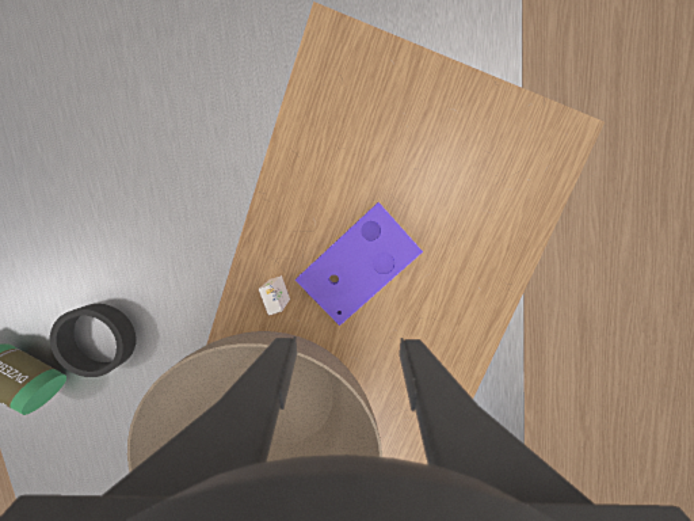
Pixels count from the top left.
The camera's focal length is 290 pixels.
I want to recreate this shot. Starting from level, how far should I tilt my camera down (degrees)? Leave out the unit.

81

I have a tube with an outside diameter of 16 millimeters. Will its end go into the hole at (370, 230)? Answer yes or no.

Yes.

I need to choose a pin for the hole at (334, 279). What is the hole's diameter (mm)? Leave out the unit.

13

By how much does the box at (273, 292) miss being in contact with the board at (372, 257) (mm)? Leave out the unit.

17

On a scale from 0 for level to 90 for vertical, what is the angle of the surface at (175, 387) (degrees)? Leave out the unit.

70

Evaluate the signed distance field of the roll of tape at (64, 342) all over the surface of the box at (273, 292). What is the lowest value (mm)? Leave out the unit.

198

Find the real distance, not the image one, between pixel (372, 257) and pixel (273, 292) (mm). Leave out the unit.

127

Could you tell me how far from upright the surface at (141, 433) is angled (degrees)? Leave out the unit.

5

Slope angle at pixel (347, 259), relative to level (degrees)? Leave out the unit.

0

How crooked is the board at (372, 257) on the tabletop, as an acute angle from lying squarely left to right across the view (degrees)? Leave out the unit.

43

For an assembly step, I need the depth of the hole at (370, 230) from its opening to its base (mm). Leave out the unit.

7

